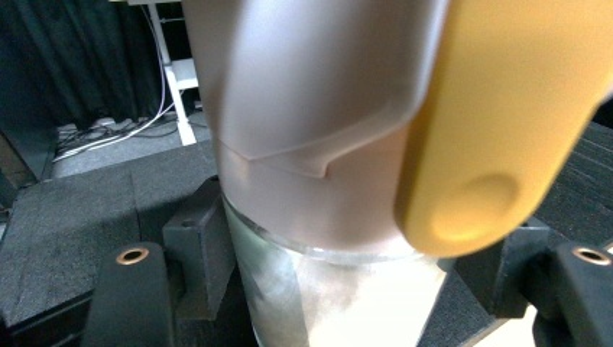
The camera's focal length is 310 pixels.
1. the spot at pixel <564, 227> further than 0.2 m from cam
yes
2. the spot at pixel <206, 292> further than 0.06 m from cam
yes
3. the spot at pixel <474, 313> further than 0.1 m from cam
yes
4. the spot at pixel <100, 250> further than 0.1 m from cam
yes
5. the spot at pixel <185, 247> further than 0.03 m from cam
yes
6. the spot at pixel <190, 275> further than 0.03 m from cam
yes
